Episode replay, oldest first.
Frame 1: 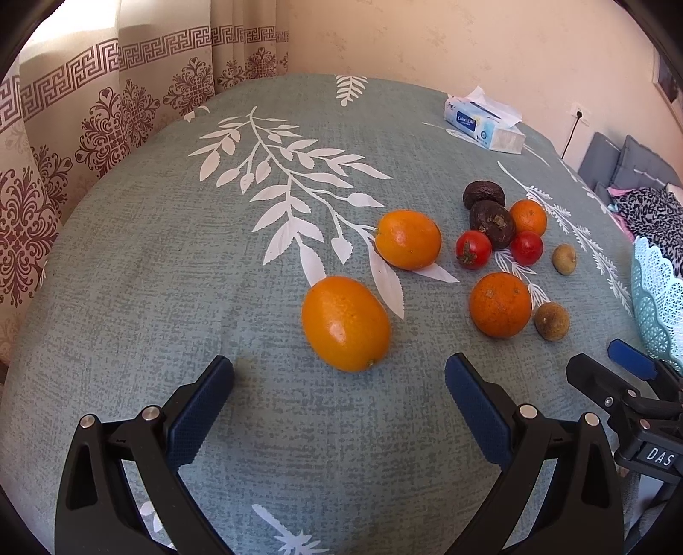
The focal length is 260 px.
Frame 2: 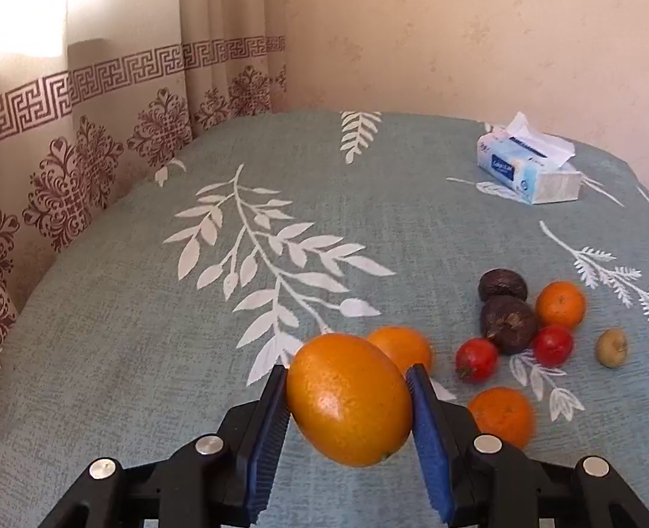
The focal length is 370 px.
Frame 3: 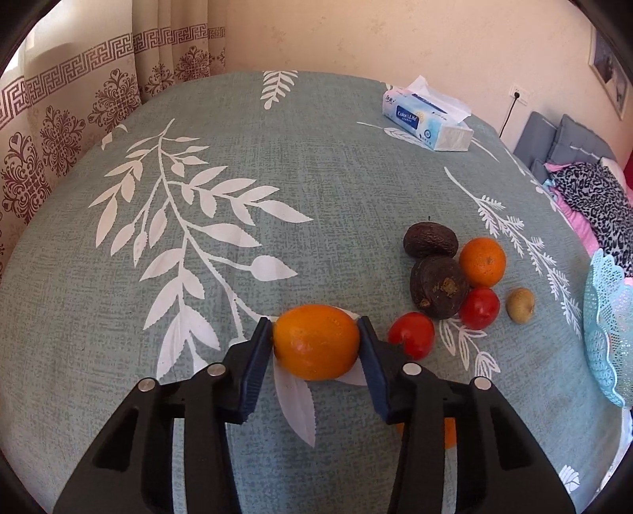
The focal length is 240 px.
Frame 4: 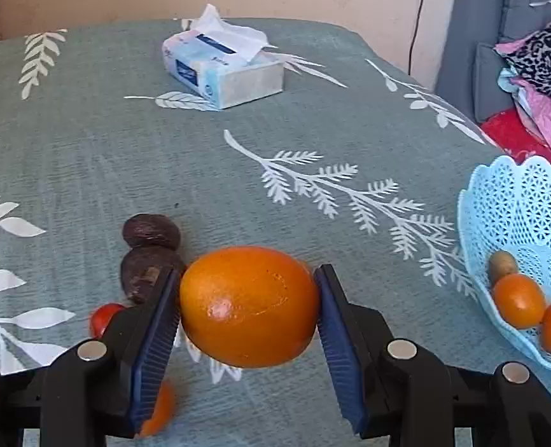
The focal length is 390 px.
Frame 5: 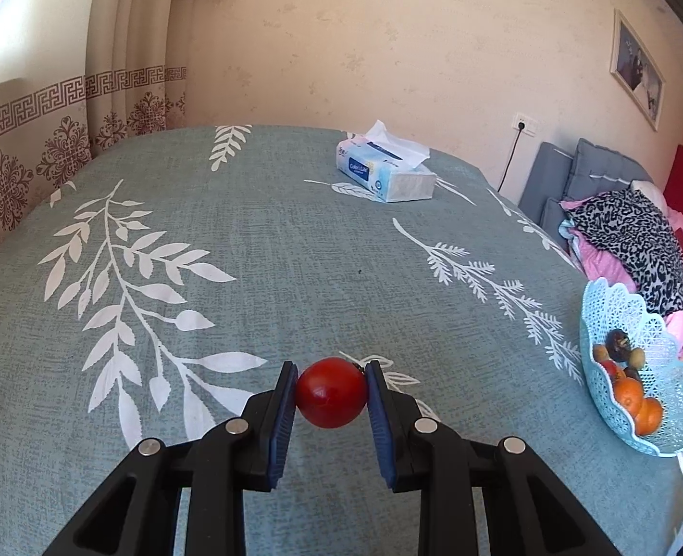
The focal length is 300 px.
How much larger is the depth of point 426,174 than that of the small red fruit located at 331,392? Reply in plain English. 28 centimeters behind.
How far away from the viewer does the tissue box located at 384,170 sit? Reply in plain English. It's 35 centimeters away.
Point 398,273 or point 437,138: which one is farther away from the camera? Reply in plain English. Point 437,138, by depth.
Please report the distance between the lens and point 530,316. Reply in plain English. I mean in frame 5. Somewhere near 26 centimeters.
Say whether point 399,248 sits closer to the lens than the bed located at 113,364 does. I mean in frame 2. no
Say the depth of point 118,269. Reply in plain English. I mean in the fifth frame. It's about 20 centimeters away.
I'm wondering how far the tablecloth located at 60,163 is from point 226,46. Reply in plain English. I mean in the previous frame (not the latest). My estimate is 23 centimeters.
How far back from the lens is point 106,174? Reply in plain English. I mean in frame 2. 50 centimeters, roughly.
